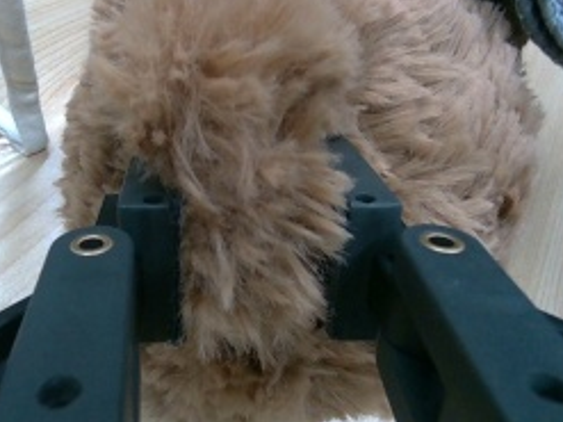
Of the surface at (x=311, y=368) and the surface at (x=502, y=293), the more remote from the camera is the surface at (x=311, y=368).
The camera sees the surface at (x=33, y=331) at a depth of 5.7 centimetres.
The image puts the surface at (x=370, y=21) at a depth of 11.1 centimetres.
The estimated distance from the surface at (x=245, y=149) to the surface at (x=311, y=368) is 4.5 centimetres.
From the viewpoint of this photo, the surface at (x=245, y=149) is 8.4 centimetres away.
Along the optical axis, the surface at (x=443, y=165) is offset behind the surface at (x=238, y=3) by 2.9 centimetres.
